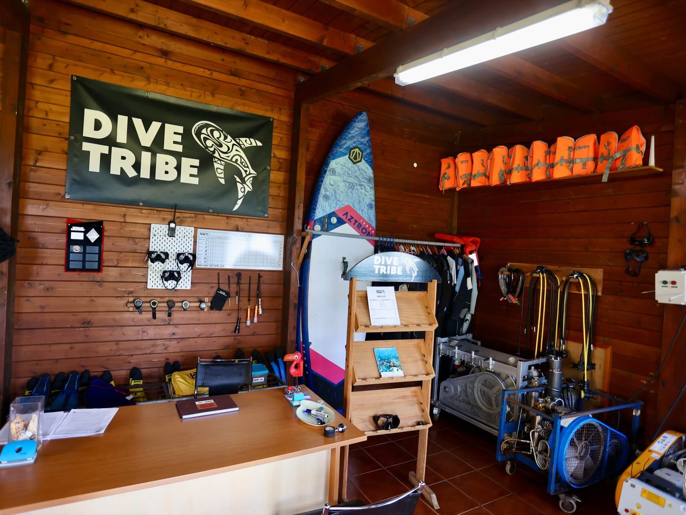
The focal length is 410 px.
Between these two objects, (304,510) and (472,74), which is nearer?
(304,510)

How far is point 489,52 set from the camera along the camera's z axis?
2.11 metres

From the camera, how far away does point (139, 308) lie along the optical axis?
10.4 ft

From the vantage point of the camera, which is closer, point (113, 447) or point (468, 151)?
point (113, 447)

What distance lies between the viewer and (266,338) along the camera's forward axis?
3724 millimetres

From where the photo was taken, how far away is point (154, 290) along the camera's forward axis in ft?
10.6

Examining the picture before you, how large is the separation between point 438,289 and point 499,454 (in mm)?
1591

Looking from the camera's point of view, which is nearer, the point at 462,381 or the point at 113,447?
the point at 113,447

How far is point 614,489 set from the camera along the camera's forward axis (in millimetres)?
3014

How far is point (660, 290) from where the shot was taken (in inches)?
119

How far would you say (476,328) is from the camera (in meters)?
4.71

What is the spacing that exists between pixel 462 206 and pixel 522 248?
95 centimetres

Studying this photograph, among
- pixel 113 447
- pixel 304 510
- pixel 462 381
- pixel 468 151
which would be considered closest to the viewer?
pixel 113 447

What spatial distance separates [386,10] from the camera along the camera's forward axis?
255 cm

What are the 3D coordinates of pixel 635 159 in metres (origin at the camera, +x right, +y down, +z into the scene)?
(2.19, -0.73, 3.08)

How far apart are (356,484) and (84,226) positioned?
2650 millimetres

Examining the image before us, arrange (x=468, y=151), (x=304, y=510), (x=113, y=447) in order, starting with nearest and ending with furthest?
(x=113, y=447) < (x=304, y=510) < (x=468, y=151)

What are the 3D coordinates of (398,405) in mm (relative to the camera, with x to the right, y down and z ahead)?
(373, 994, 2769)

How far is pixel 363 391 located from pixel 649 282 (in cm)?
247

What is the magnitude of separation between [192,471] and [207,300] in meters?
1.95

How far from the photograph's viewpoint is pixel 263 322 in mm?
3695

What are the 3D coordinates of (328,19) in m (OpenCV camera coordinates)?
(-0.10, -1.76, 3.06)

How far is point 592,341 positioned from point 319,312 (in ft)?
7.88
